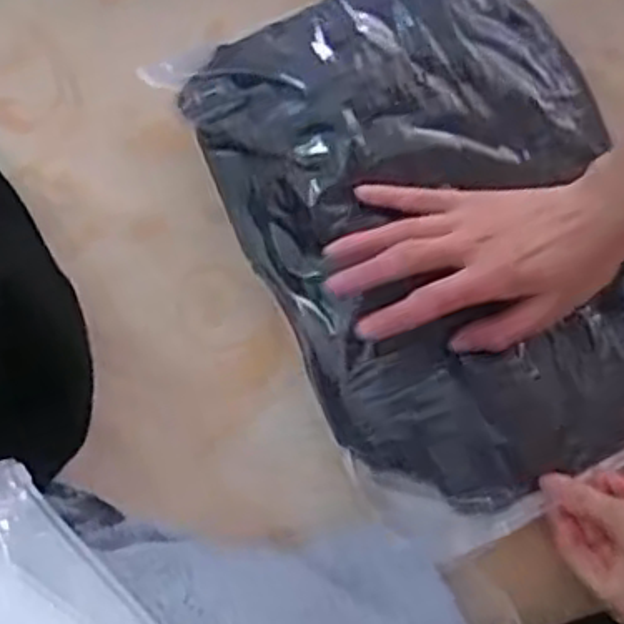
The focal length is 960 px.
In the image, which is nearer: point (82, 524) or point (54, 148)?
point (82, 524)

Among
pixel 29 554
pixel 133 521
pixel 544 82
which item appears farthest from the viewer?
pixel 544 82

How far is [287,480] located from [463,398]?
0.118 metres

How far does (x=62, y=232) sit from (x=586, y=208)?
1.099ft

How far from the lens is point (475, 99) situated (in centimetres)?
63.1

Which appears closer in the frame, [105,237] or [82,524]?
[82,524]

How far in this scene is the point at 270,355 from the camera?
611mm

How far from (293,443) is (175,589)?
6.16 inches

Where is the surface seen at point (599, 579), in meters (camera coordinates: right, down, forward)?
(0.162, 0.154, 0.591)

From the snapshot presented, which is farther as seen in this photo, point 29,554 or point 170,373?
point 170,373

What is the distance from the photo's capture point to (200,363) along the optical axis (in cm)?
61.6

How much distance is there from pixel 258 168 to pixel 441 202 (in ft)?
0.383

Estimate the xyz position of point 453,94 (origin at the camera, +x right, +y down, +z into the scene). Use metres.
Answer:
(0.087, -0.139, 0.629)

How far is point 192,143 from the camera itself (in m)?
0.658

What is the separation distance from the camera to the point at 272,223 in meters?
0.614

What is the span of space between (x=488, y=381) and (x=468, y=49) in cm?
21.3

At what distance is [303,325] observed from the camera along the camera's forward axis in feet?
1.982

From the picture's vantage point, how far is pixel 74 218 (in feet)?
2.137

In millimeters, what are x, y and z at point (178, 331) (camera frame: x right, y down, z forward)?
(-88, 13, 624)

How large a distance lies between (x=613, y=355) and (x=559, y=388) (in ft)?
0.123

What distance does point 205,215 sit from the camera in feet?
2.121

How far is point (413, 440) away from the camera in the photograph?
1.968ft

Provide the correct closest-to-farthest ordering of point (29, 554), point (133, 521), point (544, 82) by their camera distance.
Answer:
point (29, 554) → point (133, 521) → point (544, 82)
